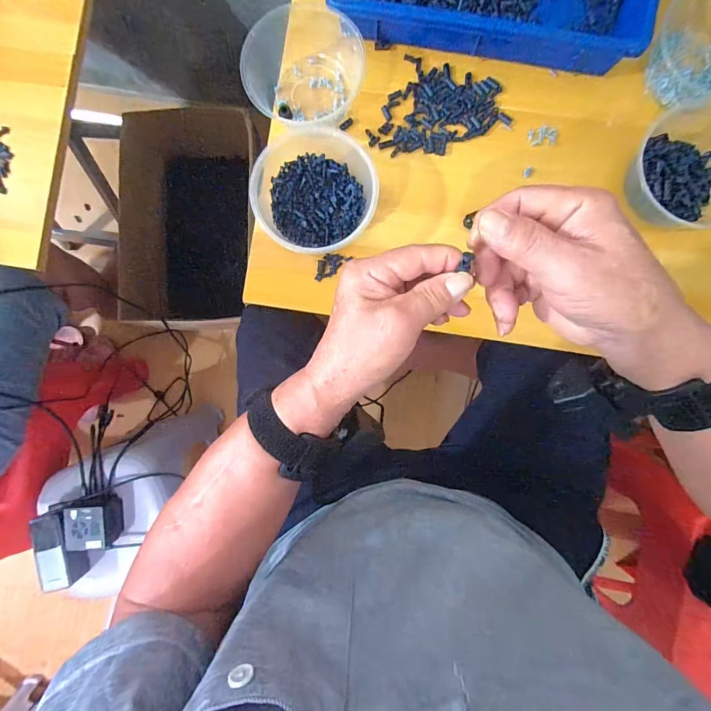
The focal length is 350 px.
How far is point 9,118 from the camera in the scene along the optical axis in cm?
45.6

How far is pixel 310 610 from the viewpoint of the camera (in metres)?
0.23

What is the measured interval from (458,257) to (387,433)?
0.72 meters

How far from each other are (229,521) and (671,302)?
0.30 m

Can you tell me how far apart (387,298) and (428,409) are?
0.69m

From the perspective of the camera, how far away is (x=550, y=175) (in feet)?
1.39

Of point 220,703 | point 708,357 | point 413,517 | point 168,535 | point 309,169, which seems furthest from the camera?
point 309,169

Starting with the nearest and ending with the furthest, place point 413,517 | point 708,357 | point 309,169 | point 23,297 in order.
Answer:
1. point 708,357
2. point 413,517
3. point 309,169
4. point 23,297

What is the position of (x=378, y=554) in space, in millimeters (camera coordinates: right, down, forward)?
(18, 153, 280)

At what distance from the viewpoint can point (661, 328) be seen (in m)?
0.19

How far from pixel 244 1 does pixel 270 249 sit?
1.824 ft

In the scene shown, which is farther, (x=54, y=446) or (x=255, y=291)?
(x=54, y=446)

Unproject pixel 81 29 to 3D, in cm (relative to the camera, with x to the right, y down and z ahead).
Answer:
(-36.8, -43.9, 45.0)

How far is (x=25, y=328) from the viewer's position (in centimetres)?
61.2

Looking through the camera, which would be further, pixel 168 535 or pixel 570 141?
pixel 570 141

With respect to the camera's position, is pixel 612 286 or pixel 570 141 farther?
pixel 570 141

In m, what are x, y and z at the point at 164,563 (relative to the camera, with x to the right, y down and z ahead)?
(-0.130, 0.141, 0.243)

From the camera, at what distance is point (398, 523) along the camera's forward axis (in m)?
0.31

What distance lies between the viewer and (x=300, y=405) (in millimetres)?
234

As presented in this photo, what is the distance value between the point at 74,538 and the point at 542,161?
0.97 metres

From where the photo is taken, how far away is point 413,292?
0.22 m

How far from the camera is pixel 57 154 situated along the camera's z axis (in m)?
0.47

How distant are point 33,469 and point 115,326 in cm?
44.4
